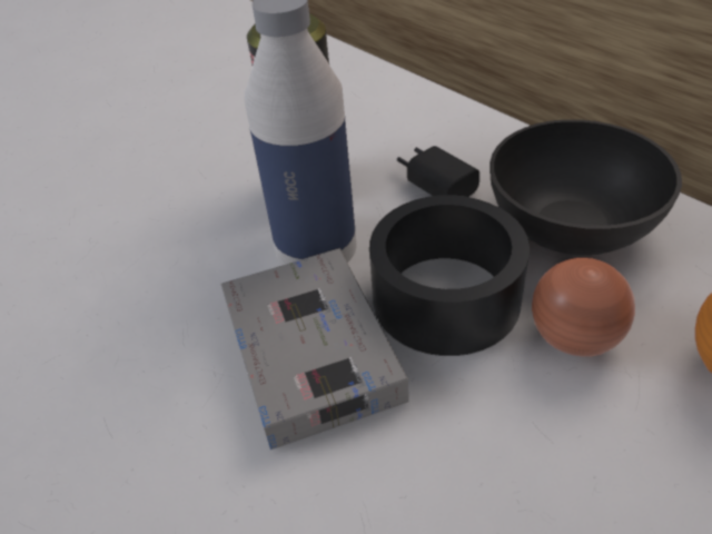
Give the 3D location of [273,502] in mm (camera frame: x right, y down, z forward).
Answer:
(-43, 121, 343)

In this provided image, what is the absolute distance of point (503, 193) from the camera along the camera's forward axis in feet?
1.420

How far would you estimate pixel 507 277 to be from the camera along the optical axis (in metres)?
0.380

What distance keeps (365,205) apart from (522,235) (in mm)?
146

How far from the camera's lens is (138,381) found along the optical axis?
40.6 cm

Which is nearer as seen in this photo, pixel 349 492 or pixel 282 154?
pixel 349 492

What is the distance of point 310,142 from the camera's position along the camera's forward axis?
388mm

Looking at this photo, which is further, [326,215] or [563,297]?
[326,215]

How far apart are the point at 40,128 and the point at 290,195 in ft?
1.139

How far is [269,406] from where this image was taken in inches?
14.10

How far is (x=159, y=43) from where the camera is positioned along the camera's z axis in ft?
2.445

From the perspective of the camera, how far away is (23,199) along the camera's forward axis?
1.802ft

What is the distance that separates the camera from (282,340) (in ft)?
1.281

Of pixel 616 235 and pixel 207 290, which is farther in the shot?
pixel 207 290

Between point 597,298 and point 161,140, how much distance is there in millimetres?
410

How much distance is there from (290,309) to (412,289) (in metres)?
0.079

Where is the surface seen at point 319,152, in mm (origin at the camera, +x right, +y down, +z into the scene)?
(-21, -68, 395)

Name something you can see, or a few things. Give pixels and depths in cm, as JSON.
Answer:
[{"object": "plug", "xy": [441, 172], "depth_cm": 49.7}, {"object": "bottle", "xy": [299, 137], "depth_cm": 38.4}, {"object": "bowl", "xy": [583, 185], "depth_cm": 49.8}]
